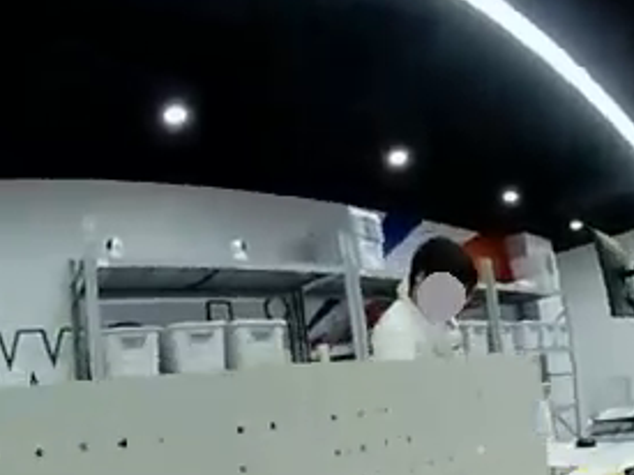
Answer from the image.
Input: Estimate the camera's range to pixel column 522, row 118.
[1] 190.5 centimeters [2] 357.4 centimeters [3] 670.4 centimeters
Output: 2
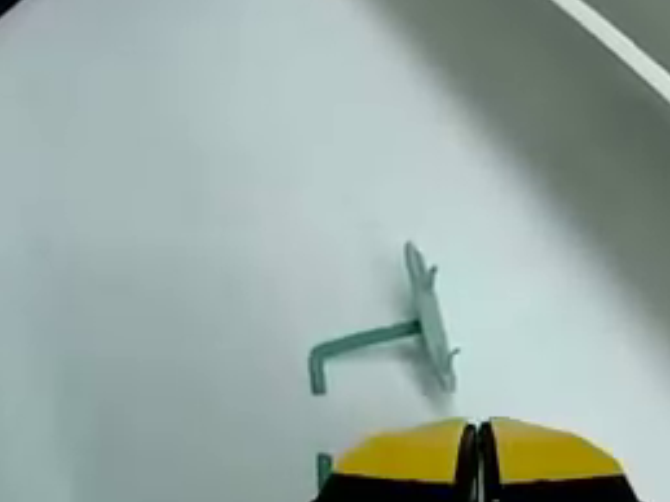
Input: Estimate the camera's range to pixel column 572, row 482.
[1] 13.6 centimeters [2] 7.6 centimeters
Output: 2
